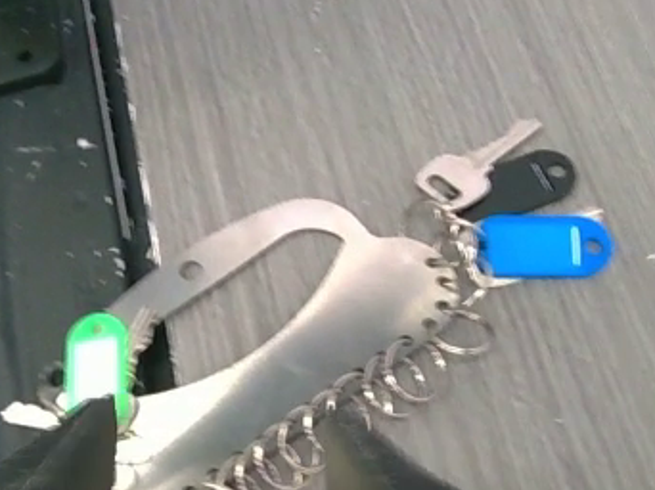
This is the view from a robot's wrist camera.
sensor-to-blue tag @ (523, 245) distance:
26.3 centimetres.
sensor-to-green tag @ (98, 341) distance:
27.1 centimetres.
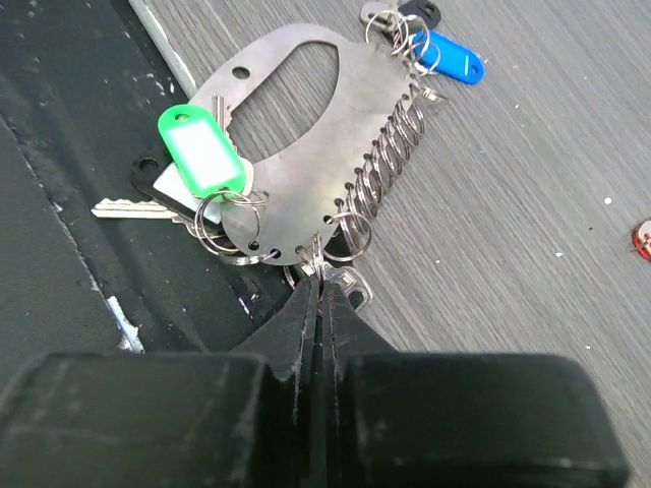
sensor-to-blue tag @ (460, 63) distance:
23.1 centimetres.
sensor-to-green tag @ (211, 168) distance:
15.0 centimetres.
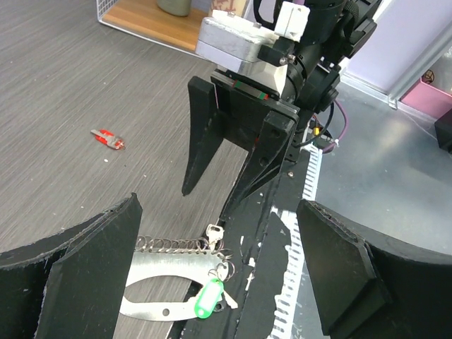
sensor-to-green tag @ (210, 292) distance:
33.6 centimetres.
